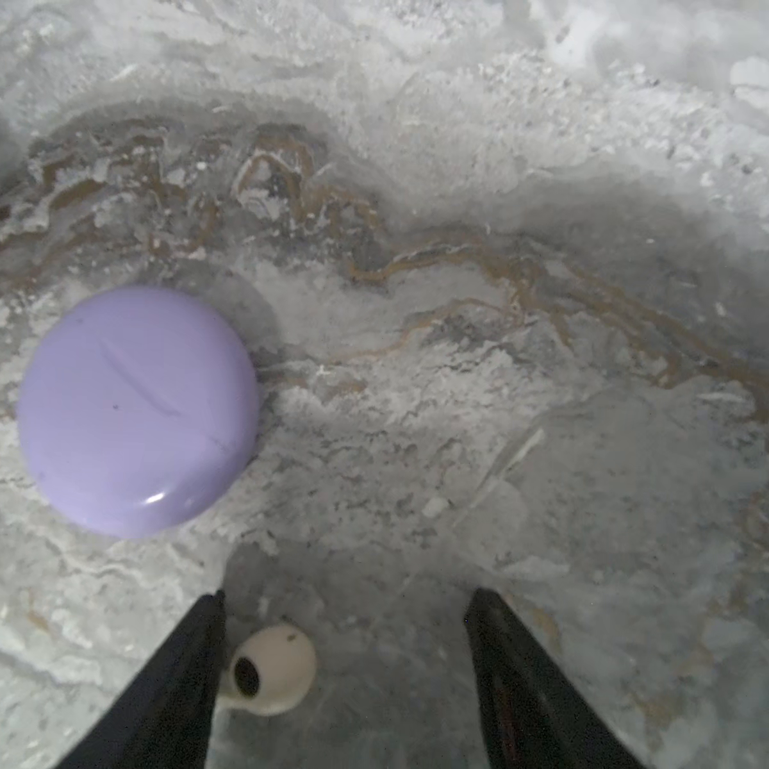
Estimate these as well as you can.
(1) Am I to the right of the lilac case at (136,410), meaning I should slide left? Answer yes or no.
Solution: Yes.
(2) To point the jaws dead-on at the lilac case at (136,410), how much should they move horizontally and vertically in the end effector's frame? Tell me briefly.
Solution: You'd move 1.6in left and 1.7in up.
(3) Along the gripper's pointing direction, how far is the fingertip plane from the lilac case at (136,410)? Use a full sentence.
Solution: Along where the gripper points, the separation between its tips and the lilac case at (136,410) is 0.5in.
